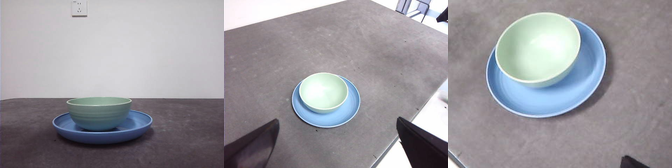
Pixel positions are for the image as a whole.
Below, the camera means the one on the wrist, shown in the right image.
Input: how far is the bowl @ [537, 49] away from the gripper tips
Measure in inches. A rough figure will do. Just the number.
Output: 14
